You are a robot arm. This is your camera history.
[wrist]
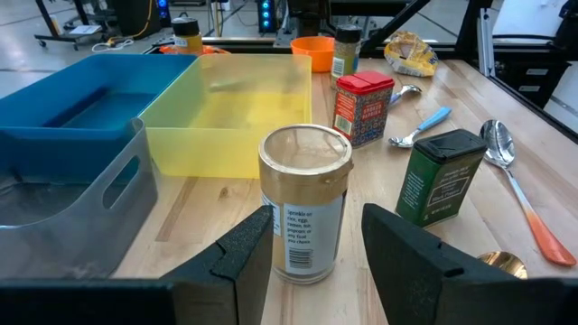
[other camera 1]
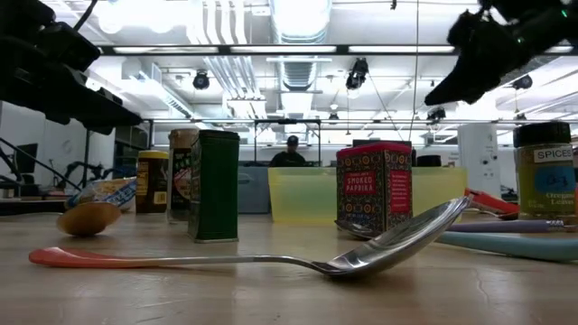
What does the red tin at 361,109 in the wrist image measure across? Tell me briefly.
Around 67 millimeters across.
